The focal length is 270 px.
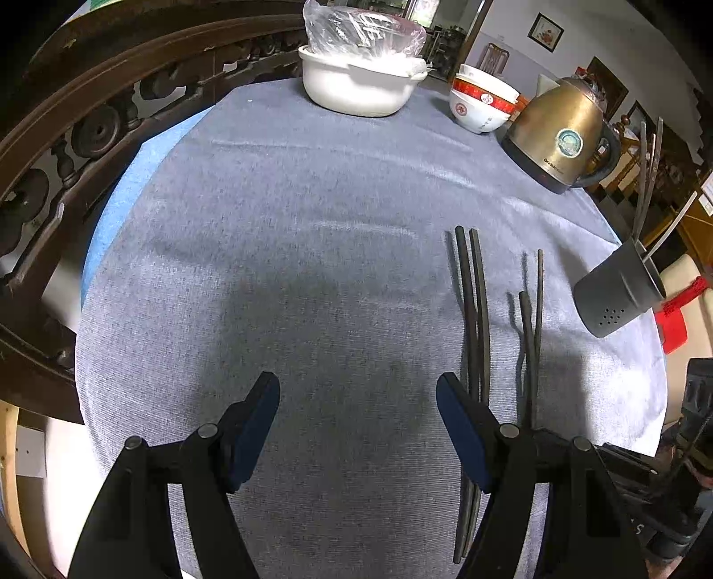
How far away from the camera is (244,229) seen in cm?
18.0

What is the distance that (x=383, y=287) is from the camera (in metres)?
0.183

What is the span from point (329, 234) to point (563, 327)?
0.766 ft

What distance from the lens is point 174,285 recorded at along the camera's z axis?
149 mm

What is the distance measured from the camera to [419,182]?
0.252m

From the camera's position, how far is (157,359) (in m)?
0.127

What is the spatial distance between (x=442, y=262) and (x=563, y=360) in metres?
0.147

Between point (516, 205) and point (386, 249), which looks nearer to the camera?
point (386, 249)

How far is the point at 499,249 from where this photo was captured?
0.234 meters

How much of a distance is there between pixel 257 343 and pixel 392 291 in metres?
0.093

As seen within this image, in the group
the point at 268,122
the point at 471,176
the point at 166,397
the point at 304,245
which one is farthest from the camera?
the point at 471,176

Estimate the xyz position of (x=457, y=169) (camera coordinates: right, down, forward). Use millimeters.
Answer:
(126, -167, 289)

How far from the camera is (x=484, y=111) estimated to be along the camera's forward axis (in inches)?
12.74

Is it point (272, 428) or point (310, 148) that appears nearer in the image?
point (272, 428)

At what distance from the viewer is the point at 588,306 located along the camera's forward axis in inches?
8.43

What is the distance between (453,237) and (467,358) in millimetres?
109

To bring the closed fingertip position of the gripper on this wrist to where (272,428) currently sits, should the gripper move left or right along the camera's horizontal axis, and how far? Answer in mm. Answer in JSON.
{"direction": "left", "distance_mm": 43}

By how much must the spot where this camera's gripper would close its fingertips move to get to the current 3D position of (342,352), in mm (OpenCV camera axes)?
(-7, -8, 26)

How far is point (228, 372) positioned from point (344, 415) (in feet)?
0.223

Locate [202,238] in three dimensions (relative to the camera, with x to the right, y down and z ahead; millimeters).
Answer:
(-109, -48, 169)

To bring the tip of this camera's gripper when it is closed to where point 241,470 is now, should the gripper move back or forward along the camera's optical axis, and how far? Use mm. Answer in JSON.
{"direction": "back", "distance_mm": 66}

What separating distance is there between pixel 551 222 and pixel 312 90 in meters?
0.377

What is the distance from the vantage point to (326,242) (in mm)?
190

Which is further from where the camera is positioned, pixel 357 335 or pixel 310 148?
pixel 310 148

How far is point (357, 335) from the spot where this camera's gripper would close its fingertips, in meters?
0.037

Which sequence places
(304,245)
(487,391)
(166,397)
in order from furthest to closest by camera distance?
1. (304,245)
2. (487,391)
3. (166,397)

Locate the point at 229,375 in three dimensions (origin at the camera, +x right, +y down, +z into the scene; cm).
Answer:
(-6.9, 3.8, 13.5)
